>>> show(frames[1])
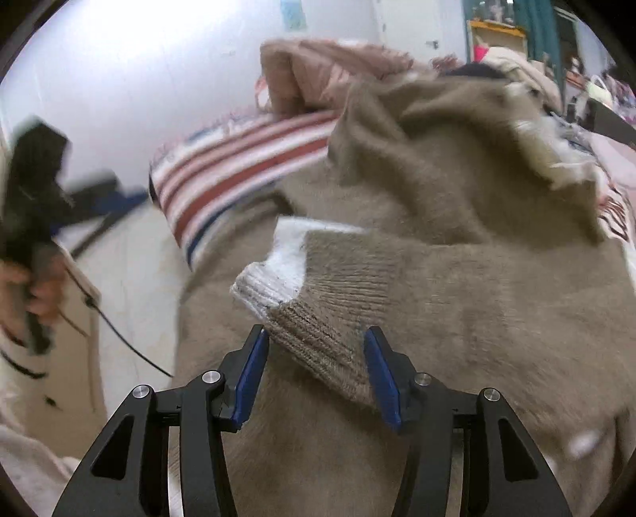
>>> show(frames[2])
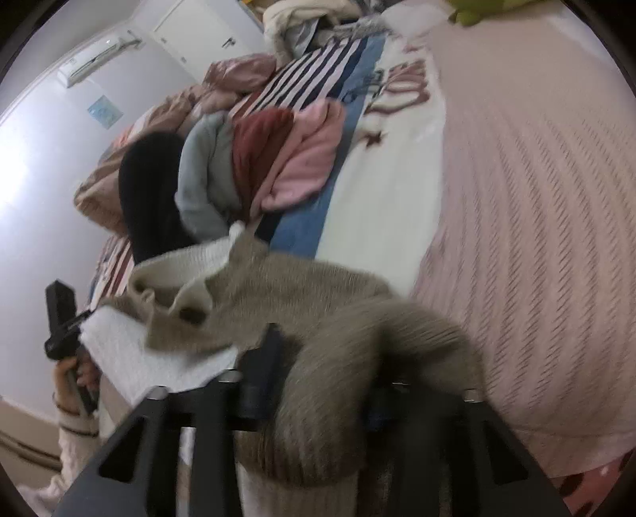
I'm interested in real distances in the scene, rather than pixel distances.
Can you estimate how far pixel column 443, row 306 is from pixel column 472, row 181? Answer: They're about 4.1 in apart.
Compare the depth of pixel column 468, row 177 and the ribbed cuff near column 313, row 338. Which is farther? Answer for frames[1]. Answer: Pixel column 468, row 177.
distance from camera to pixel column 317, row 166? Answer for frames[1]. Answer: About 10.4 in from the camera.
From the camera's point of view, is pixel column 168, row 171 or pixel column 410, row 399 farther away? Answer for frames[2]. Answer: Pixel column 168, row 171 is deeper.
